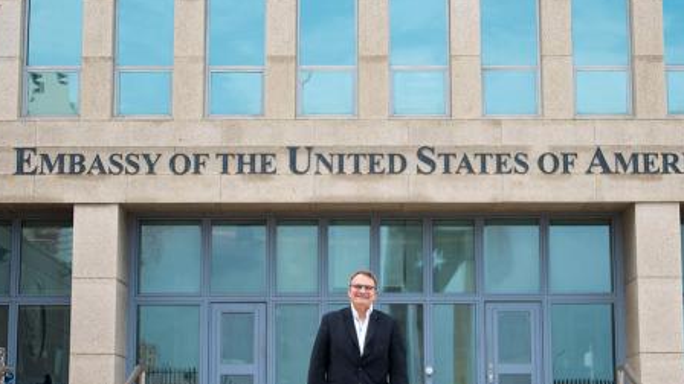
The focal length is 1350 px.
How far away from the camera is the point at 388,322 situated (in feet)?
30.6

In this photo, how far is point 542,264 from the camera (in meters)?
22.0

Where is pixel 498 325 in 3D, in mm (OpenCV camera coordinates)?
(2538, 2166, 21831)

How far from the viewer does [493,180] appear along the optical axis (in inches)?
826

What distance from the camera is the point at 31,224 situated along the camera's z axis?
873 inches

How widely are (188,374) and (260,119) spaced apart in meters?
4.26

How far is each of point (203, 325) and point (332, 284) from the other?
7.13ft

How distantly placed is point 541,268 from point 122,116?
7176 millimetres

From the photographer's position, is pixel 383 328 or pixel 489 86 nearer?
pixel 383 328

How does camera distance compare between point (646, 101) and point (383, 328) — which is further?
point (646, 101)

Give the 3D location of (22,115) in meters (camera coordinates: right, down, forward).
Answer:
(-5.07, -1.22, 21.56)

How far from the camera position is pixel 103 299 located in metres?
20.8

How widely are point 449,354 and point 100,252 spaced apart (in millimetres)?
5797

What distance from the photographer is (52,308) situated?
21.9 metres

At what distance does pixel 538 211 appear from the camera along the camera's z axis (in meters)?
21.8

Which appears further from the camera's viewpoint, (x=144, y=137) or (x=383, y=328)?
(x=144, y=137)

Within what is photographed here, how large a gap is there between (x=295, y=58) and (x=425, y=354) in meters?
5.20

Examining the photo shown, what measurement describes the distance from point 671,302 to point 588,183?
2230mm

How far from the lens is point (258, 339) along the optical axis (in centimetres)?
2184

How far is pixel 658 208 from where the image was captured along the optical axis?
20.9 meters

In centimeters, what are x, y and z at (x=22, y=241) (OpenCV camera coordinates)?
(-521, 81, 2215)
